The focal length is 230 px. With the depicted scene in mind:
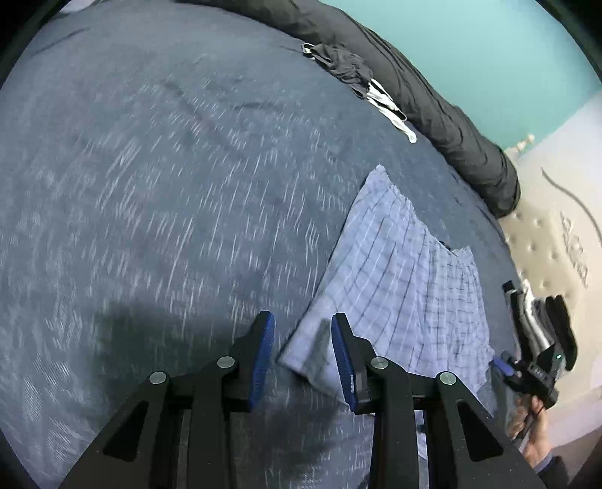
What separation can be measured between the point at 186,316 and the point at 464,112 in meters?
1.28

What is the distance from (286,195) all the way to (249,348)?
10.9 cm

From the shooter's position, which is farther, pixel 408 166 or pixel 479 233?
pixel 479 233

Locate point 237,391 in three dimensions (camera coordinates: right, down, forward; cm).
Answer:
(-2.0, 4.4, 6.5)

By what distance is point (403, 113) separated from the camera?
614mm

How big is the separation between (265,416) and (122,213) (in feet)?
0.41

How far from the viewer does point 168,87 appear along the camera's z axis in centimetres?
13.4

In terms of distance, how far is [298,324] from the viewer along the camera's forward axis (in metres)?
0.13

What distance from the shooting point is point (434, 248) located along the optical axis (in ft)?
0.84

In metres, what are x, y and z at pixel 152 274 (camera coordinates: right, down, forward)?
(-0.068, 0.008, 0.091)

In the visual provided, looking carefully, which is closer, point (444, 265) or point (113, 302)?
point (113, 302)

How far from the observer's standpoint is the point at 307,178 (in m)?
0.18

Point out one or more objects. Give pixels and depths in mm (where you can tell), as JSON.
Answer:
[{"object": "dark rolled duvet", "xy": [433, 98], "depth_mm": 592}, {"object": "teal wall", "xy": [489, 56]}, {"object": "crumpled black garment", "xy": [346, 64], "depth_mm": 409}, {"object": "blue-grey bed cover", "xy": [169, 188], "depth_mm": 109}]

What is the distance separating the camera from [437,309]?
207mm

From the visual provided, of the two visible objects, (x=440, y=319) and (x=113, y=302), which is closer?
(x=113, y=302)

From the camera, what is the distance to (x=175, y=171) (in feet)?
0.38

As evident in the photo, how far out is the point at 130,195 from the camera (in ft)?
0.31

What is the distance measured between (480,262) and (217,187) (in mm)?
624
